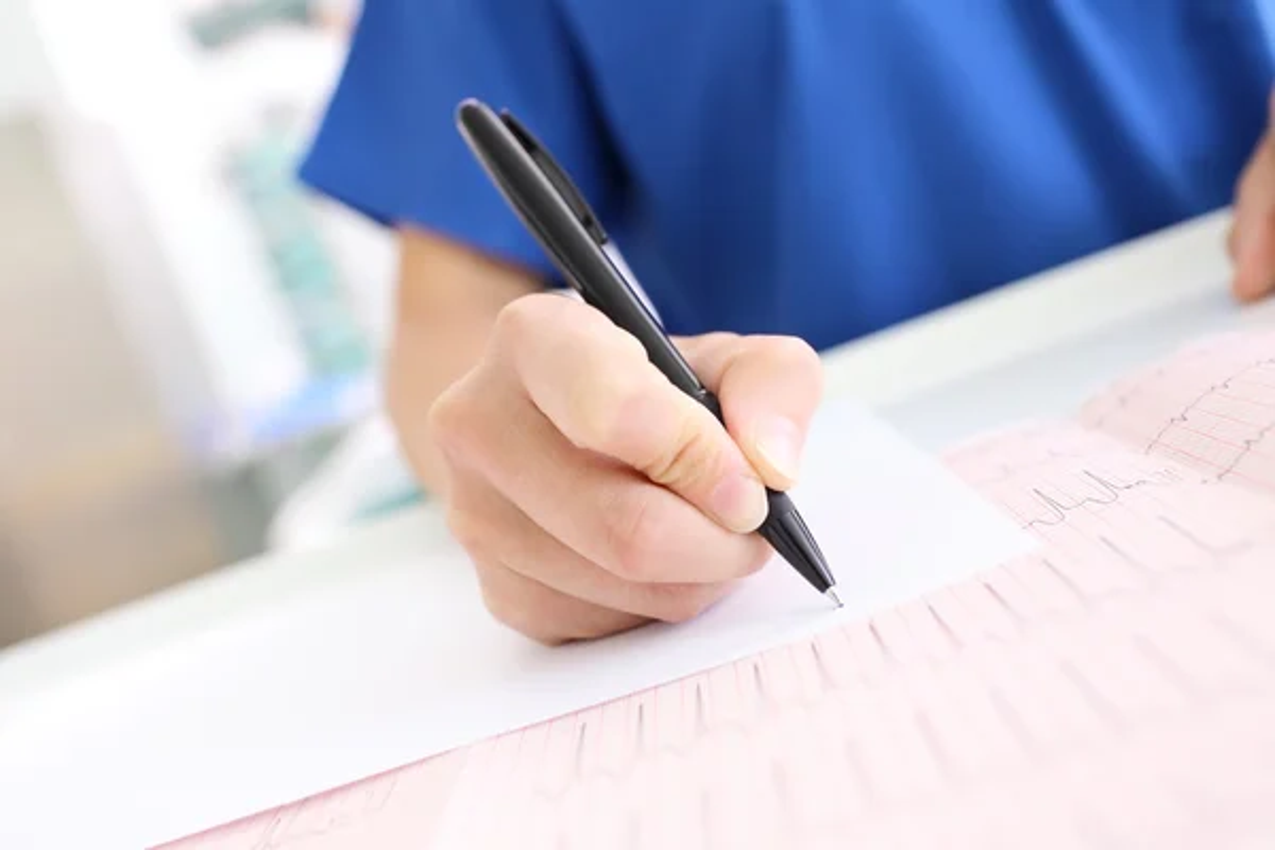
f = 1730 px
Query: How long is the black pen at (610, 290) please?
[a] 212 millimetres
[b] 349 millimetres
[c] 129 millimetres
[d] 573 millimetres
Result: c
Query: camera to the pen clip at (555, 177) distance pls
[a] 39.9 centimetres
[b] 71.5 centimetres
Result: a
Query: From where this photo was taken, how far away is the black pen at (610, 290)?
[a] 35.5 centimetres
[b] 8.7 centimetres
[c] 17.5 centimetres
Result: a
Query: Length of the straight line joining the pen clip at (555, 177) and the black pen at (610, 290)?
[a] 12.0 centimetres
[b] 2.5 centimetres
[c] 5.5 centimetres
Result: c
